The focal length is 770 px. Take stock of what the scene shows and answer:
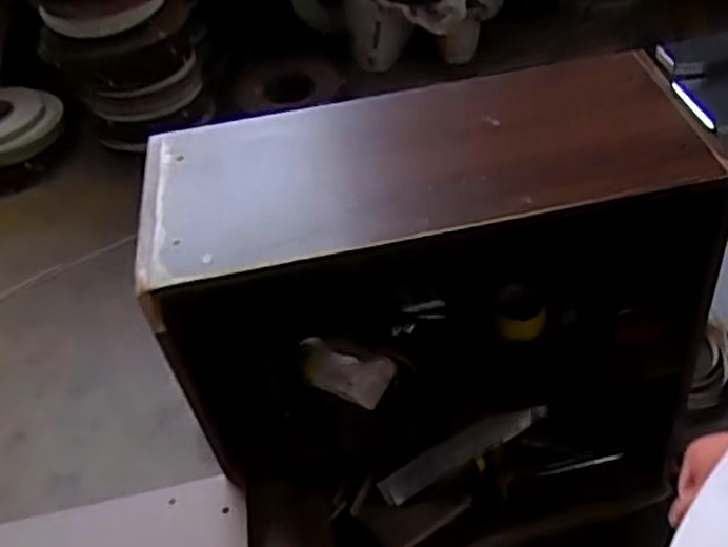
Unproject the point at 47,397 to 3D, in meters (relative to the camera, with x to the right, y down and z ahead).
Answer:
(-0.769, 0.302, 1.986)

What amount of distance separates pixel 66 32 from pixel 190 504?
1.473 metres

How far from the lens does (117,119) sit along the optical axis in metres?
2.415

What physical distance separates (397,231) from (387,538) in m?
0.729

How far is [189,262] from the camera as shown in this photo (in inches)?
38.93

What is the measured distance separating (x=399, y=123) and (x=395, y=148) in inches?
1.92

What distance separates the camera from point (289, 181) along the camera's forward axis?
106.6 centimetres

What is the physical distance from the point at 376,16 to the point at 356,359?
152.7 cm

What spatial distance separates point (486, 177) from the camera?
106.9 cm

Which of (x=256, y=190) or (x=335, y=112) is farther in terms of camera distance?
(x=335, y=112)

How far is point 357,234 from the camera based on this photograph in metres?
1.040

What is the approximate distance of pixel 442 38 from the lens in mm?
2780

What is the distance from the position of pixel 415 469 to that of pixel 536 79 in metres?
0.787

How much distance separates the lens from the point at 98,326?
2047 mm

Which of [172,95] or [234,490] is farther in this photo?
[172,95]

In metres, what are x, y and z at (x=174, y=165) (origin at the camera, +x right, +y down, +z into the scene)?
(-0.267, -0.153, 1.128)

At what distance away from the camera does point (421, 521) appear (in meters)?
1.527

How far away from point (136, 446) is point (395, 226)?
121.7 centimetres

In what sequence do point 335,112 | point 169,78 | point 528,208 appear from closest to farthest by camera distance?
point 528,208 < point 335,112 < point 169,78

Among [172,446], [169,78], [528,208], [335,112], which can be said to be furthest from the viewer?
[169,78]

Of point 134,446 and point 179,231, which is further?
point 134,446

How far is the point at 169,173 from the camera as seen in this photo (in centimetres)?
112.9

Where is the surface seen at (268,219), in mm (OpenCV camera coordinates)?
(-124, -72, 1038)
